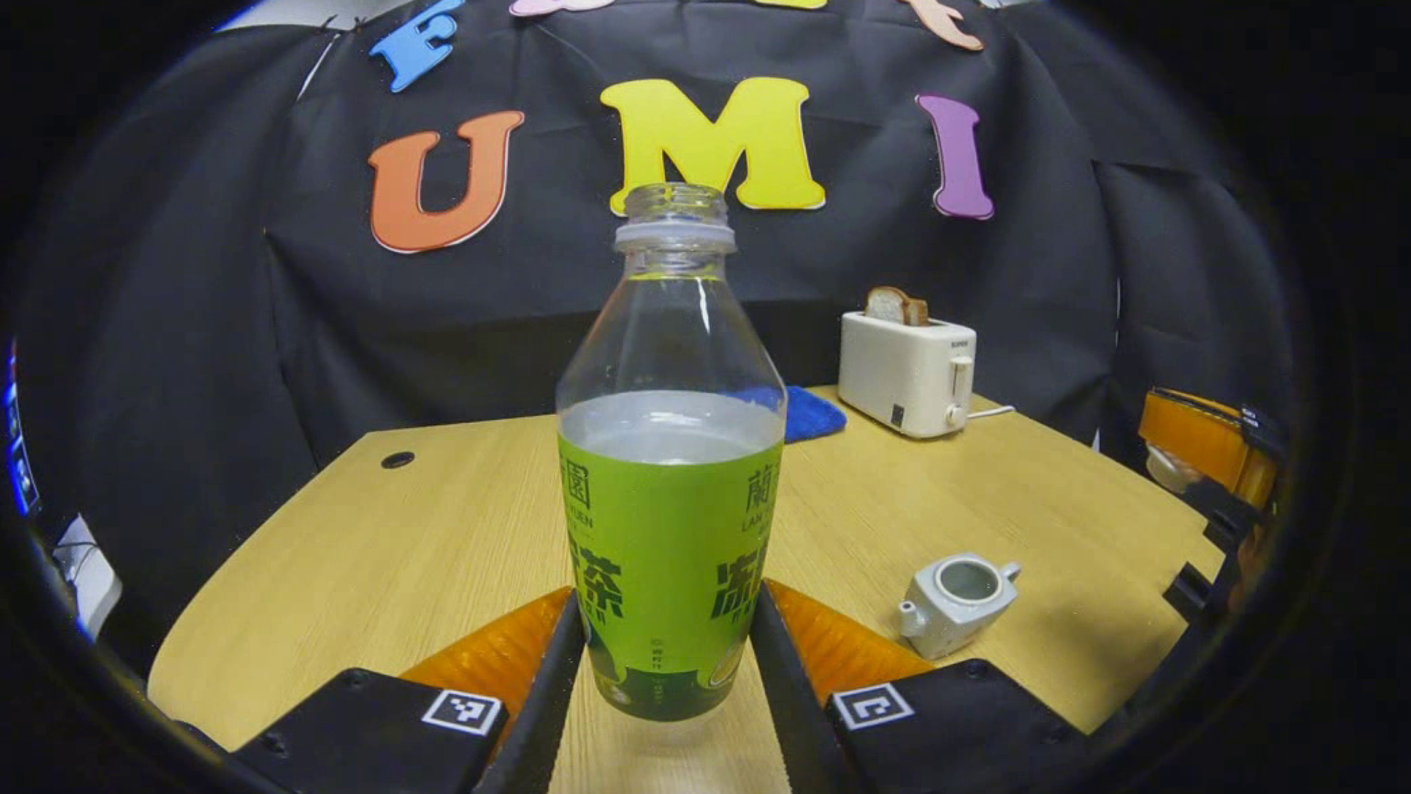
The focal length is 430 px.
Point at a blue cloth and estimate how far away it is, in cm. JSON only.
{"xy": [814, 416], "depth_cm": 53.4}
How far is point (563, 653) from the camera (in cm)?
10.3
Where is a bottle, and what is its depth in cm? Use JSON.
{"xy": [669, 385], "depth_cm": 9.0}
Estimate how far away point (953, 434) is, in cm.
49.3
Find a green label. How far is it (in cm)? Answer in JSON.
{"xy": [664, 520], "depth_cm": 9.1}
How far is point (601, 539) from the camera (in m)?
0.098
